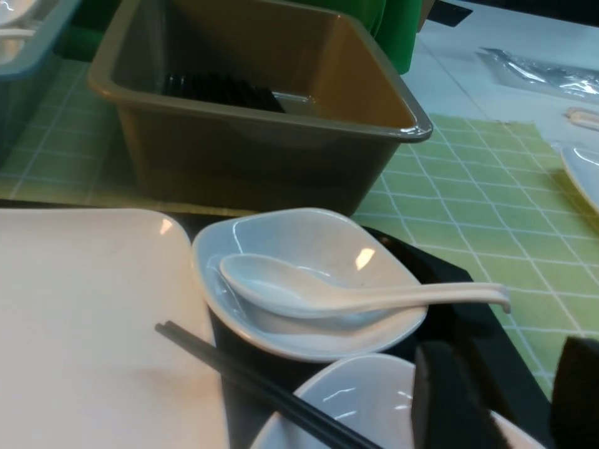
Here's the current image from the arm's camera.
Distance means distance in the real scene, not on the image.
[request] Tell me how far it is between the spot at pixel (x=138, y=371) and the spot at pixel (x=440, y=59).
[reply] approx. 0.754 m
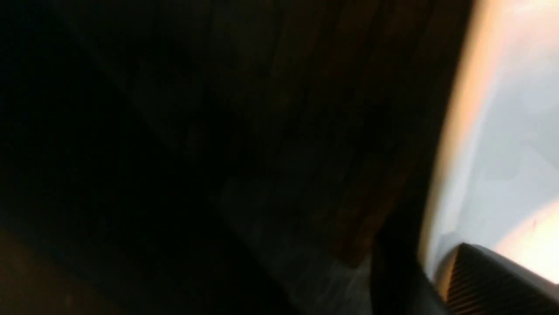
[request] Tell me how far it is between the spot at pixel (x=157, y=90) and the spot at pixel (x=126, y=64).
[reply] approx. 0.007 m
